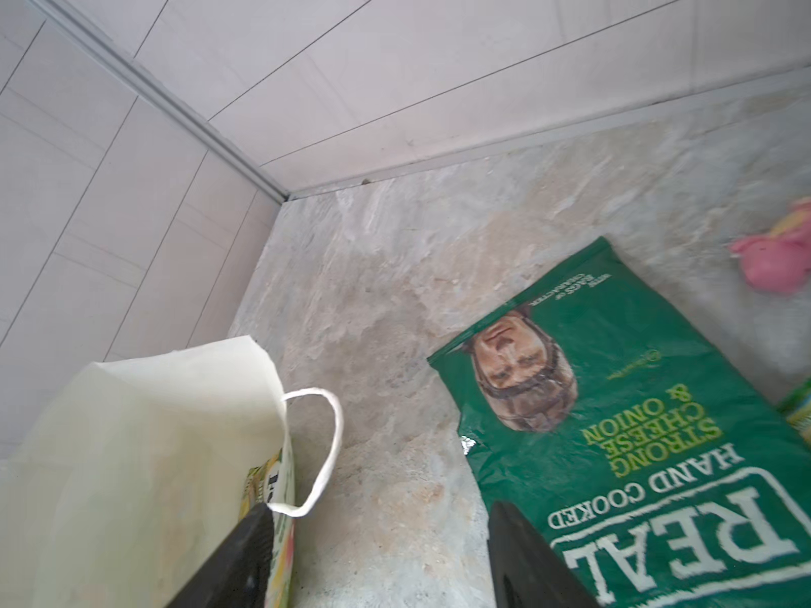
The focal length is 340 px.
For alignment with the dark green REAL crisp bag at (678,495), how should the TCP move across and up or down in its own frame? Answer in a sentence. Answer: It's 190 mm to the right and 96 mm down.
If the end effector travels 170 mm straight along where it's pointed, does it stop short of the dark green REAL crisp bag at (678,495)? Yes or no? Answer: No.
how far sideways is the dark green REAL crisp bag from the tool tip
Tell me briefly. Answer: Approximately 190 mm to the right.
